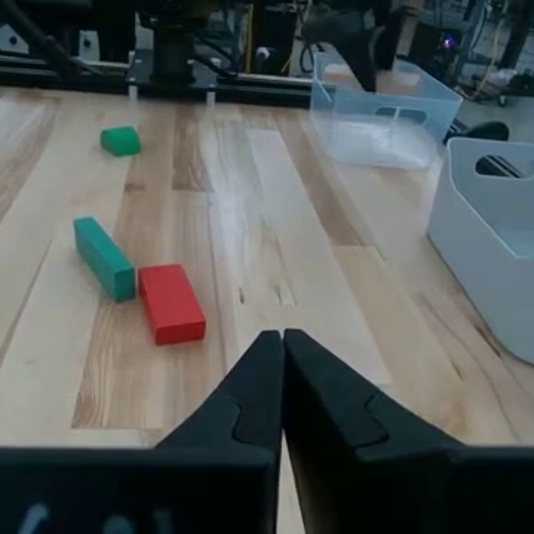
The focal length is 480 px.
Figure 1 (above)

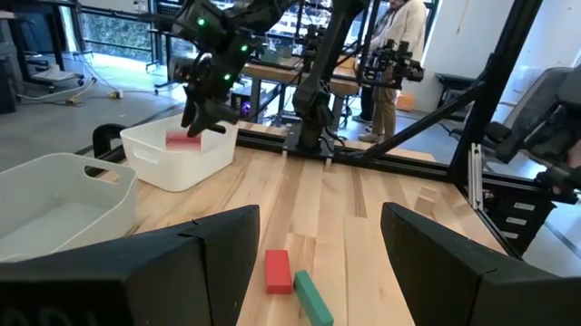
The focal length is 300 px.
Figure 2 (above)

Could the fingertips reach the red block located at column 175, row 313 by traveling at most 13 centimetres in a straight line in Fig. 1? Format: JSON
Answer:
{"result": false}
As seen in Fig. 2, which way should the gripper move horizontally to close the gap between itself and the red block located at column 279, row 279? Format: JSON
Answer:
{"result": "left"}
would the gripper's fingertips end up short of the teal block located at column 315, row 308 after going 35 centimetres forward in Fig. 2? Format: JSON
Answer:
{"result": false}
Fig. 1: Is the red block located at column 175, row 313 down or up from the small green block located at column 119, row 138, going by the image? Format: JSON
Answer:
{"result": "down"}
